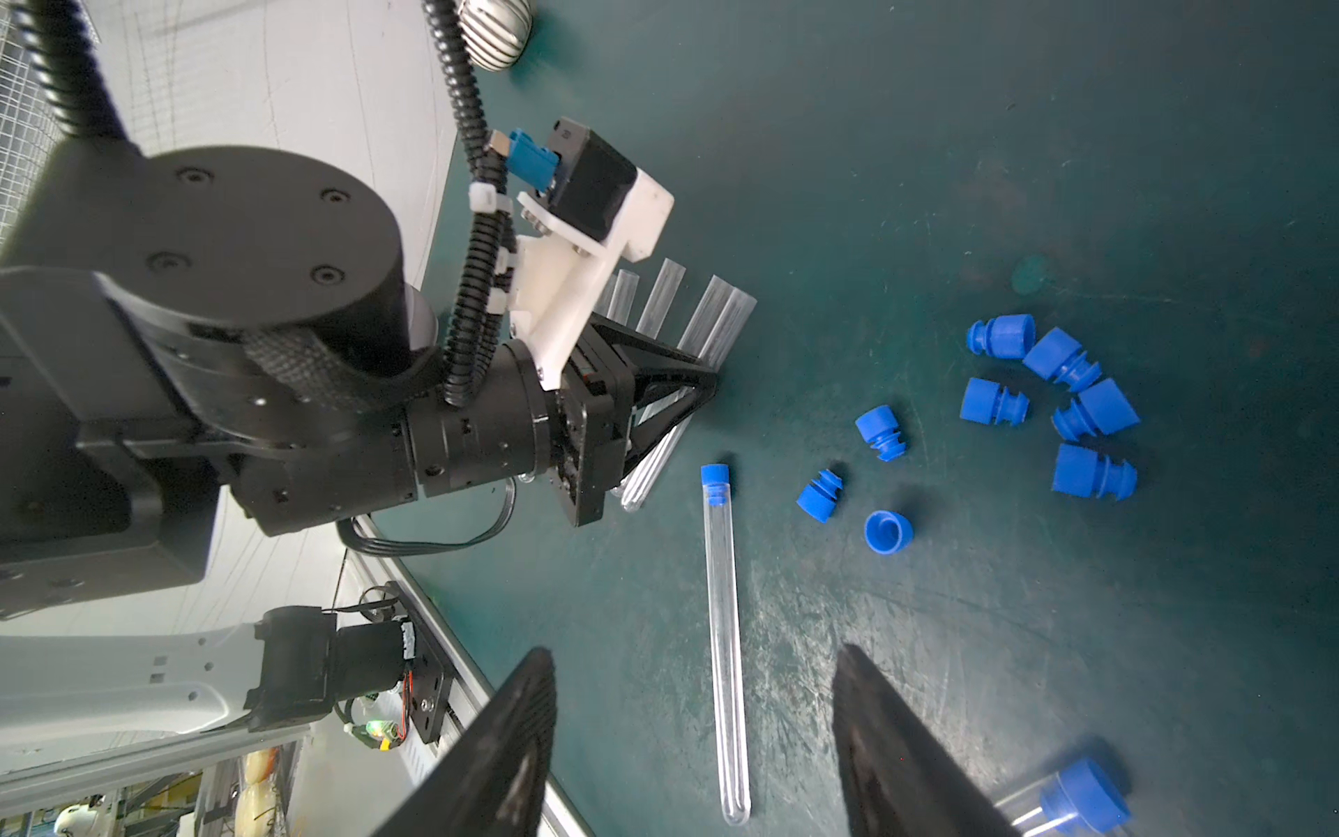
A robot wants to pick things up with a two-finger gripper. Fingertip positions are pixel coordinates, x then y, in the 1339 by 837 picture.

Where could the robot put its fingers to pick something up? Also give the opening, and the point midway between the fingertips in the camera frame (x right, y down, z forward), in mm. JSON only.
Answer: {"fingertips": [[852, 456], [927, 418]], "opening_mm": 36, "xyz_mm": [92, 13, 214]}

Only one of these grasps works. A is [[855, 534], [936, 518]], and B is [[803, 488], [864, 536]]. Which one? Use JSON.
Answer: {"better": "A", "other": "finger_hits_object"}

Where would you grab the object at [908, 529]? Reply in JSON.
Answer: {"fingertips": [[891, 485], [900, 582]]}

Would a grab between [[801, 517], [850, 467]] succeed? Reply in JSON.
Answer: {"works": true}

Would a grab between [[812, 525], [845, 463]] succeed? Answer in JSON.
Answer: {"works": true}

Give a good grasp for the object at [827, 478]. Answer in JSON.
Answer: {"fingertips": [[810, 539], [836, 446]]}

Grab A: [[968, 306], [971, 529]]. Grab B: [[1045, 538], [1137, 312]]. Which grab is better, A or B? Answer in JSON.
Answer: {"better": "B", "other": "slips"}

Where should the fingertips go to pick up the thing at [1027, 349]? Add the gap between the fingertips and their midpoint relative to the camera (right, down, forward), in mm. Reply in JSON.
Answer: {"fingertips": [[999, 298], [1131, 524]], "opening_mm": 89, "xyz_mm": [139, -3, 175]}

